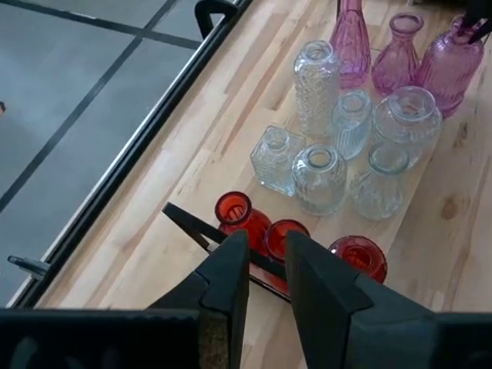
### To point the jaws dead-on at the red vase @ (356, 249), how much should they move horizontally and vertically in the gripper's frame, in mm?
You'd move 82 millimetres to the right and 83 millimetres down.

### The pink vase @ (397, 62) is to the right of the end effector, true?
Yes.

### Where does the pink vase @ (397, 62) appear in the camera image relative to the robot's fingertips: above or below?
In the camera image, the pink vase @ (397, 62) is above the robot's fingertips.

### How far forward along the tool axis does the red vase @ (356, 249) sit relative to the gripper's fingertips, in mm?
The red vase @ (356, 249): 138 millimetres.

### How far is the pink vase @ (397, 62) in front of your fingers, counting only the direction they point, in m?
Around 0.361 metres to go.

